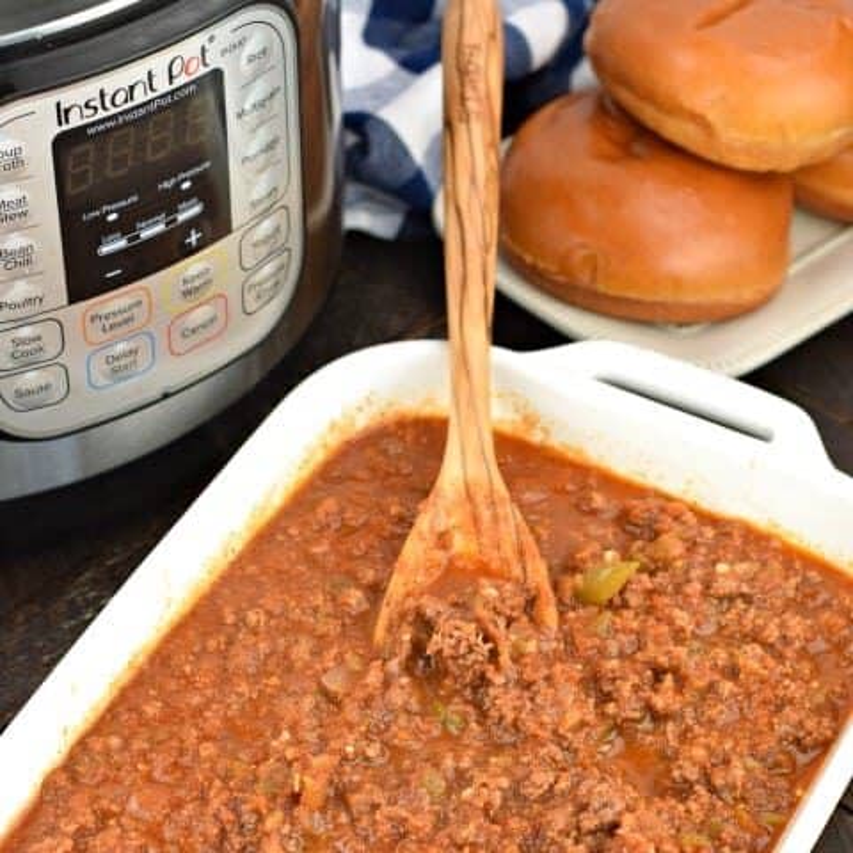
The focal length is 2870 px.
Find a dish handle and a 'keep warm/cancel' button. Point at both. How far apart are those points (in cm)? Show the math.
Dish handle: pixel (693, 395), depth ≈ 95.2 cm
'keep warm/cancel' button: pixel (198, 326), depth ≈ 91.5 cm
Gap across the image ≈ 16.3 cm
Depth gap = 95.2 - 91.5 = 3.7 cm
Distance = √(gap across the image² + depth gap²) = √(16.3² + 3.7²) = 16.7 cm
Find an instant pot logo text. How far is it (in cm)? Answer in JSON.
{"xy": [134, 89], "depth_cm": 84.4}
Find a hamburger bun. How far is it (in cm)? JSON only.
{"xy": [637, 219], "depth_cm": 102.5}
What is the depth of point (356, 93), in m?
1.12
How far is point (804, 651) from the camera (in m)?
0.90
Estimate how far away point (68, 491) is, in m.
0.92
